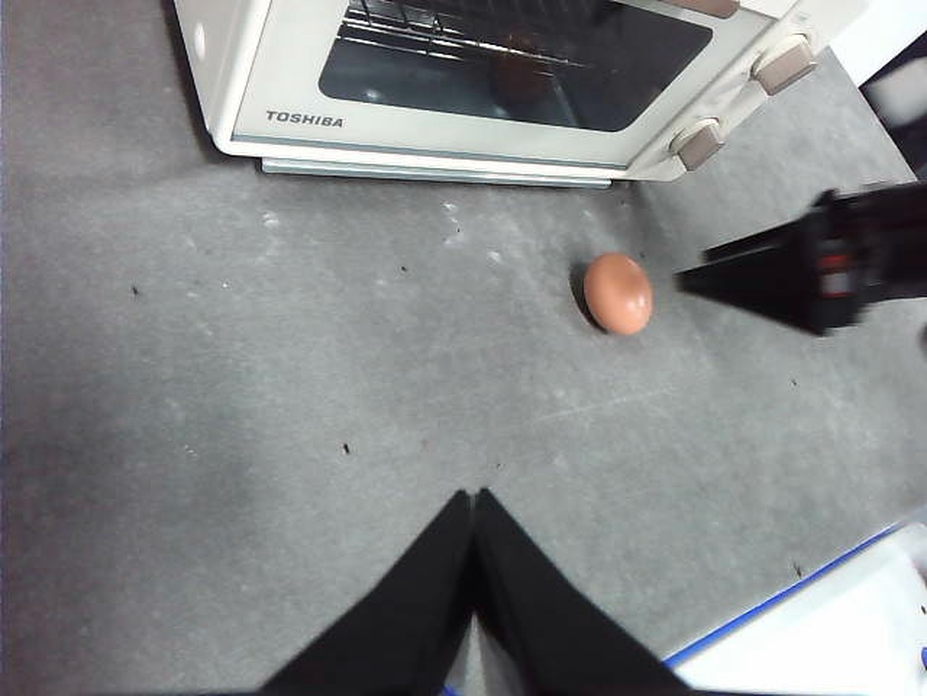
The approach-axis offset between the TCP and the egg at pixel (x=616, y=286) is 32.8cm.
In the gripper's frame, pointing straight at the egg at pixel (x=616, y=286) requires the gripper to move down.
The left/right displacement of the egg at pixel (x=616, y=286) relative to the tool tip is 9.5cm to the right.
